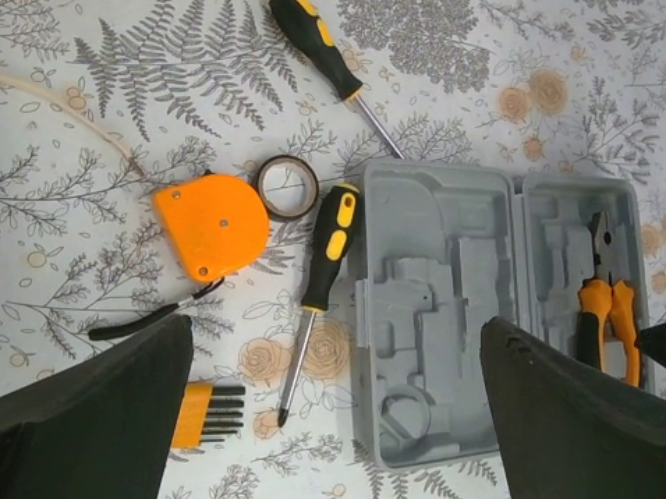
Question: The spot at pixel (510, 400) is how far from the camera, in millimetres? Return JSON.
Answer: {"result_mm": 123}

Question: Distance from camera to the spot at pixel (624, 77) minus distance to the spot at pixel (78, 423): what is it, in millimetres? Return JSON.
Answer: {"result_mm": 398}

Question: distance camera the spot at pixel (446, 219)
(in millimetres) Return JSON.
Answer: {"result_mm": 391}

